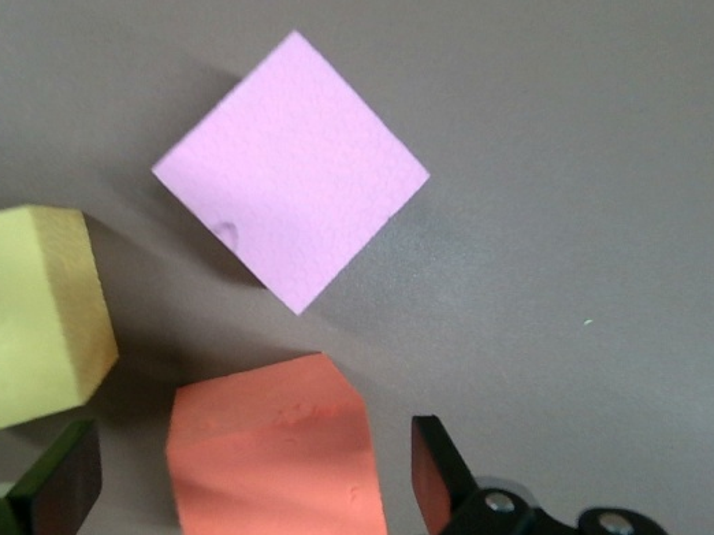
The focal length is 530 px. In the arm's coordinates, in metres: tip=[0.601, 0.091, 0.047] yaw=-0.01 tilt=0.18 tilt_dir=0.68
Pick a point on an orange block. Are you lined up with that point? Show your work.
Orange block: at (272, 461)
Spot straight below the gripper: (256, 424)
Offset right in the picture ≈ 0.004 m
Offset up in the picture ≈ -0.010 m
Picture right, in the arm's axes = (cos(yaw), sin(yaw)) = (cos(-0.01), sin(-0.01)) = (1.000, -0.010)
Picture up, in the arm's axes = (-sin(yaw), cos(yaw)) = (0.010, 1.000)
Move = offset right * picture right + offset up * picture up = 0.004 * (1.000, -0.010) + (-0.010) * (0.010, 1.000) = (0.004, -0.010) m
Goal = tip + move = (0.601, 0.091) + (0.004, -0.010) = (0.605, 0.081) m
Length of the move = sqrt(0.004^2 + (-0.010)^2) = 0.011 m
Lined up (within 0.02 m)? 0.011 < 0.02, so yes
